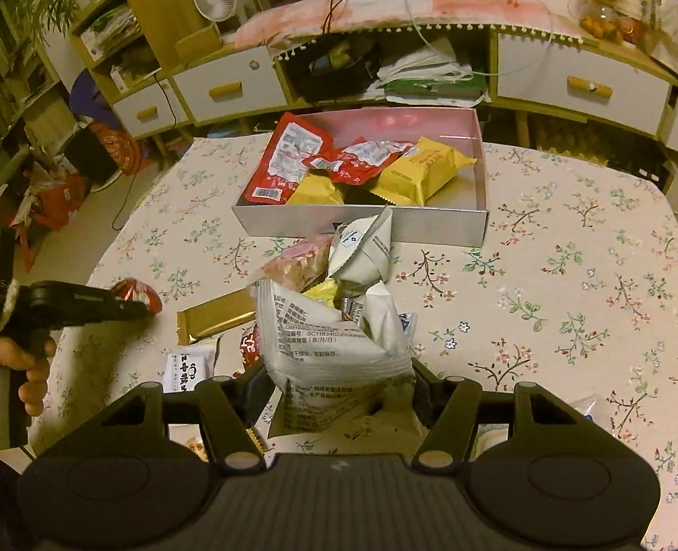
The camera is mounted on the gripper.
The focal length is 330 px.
pixel (613, 324) depth (inches):
8.0
pixel (322, 128) depth from viewpoint (inches):
16.6
pixel (575, 196) depth estimate (inches):
11.4
pixel (596, 259) depth estimate (inches):
9.5
line length pixel (596, 259) to pixel (385, 111) (inches):
11.9
measured depth of pixel (103, 225) (inches):
43.7
pixel (587, 233) depth estimate (inches):
10.2
viewer distance to pixel (385, 111) (inches):
15.1
